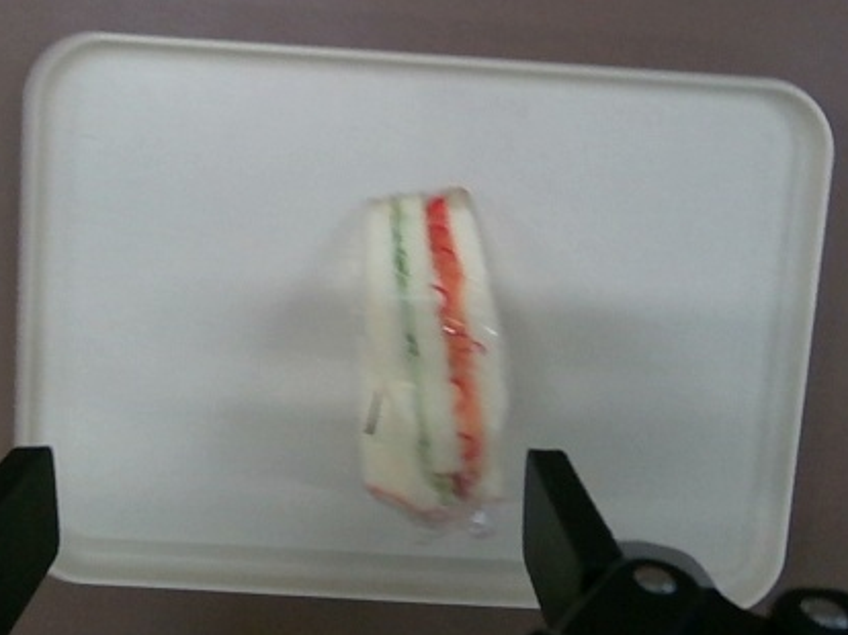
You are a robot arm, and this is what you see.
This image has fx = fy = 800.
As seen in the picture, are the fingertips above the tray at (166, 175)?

No.

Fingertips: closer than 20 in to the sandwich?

yes

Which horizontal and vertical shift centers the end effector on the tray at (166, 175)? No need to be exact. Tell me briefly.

You'd go 3 in to the left and 1 in up.

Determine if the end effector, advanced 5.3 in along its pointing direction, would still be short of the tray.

yes

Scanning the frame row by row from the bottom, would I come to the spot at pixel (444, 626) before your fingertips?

Yes.

